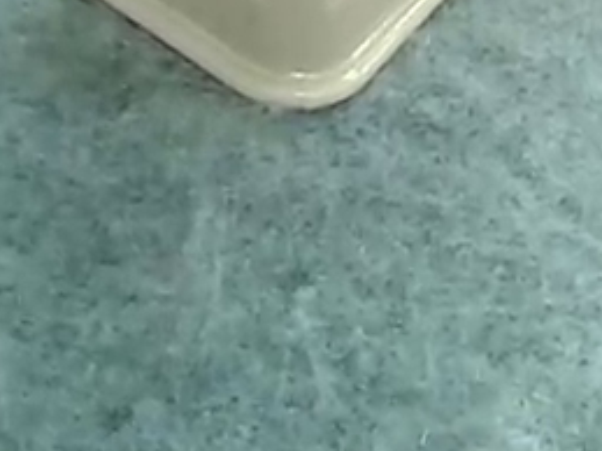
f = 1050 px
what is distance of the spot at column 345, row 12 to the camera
About 7.8 in.
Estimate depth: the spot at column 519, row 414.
I'd estimate 7.2 in.
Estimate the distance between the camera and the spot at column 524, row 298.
That's 7.6 in.
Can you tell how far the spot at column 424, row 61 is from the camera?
It's 8.7 in away.
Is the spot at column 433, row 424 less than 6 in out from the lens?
No
